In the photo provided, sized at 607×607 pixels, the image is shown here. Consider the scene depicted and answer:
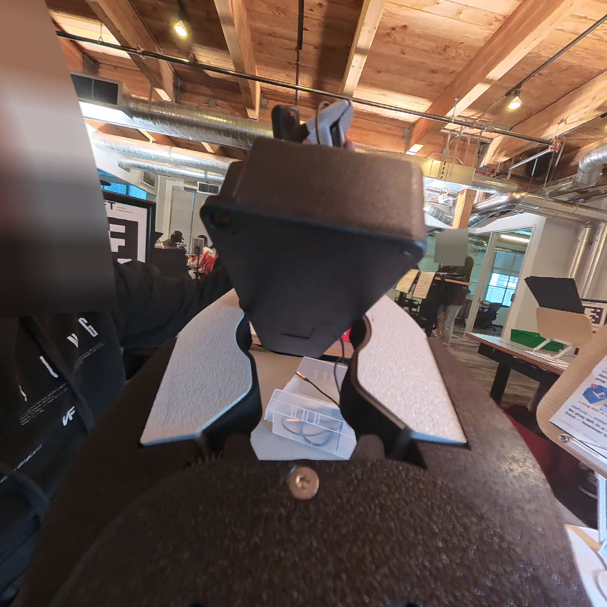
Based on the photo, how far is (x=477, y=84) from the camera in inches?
99.35

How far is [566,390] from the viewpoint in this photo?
1.363ft

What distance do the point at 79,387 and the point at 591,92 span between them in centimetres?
459.1

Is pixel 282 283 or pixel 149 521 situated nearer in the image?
pixel 149 521

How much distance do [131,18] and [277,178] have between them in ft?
14.436

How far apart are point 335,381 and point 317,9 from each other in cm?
347.4

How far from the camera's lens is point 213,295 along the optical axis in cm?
50.9

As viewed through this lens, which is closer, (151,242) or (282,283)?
(282,283)

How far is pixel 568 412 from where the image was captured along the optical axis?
396mm

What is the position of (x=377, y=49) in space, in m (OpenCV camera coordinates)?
(0.793, -2.718, 2.724)

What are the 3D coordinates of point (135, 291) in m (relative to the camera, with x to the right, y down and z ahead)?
(-0.289, -0.021, 0.437)

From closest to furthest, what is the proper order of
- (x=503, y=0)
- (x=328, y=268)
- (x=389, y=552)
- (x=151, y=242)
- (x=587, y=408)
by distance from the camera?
(x=389, y=552) → (x=328, y=268) → (x=587, y=408) → (x=151, y=242) → (x=503, y=0)

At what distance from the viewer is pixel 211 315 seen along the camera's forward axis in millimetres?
103

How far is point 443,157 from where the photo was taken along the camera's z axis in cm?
398.6

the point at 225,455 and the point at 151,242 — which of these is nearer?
the point at 225,455

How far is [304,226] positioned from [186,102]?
5.242 metres

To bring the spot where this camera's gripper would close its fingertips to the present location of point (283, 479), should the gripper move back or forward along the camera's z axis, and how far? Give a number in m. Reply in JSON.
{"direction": "back", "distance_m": 0.094}

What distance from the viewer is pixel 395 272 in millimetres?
63

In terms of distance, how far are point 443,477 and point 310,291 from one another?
0.055 meters

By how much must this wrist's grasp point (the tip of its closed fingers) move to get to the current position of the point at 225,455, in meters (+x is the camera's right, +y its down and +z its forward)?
(-0.017, 0.042, -0.087)

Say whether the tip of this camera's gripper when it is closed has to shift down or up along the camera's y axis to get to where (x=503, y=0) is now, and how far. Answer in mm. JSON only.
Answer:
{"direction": "up", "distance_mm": 2483}

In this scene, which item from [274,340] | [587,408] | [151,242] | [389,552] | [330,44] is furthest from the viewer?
[330,44]

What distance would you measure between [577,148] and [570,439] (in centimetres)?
550.8

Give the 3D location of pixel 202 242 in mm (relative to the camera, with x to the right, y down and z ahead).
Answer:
(-1710, -1030, 4311)

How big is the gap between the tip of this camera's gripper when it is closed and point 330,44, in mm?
3831

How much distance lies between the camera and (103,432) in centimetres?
6.2

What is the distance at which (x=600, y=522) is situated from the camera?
37.0 centimetres
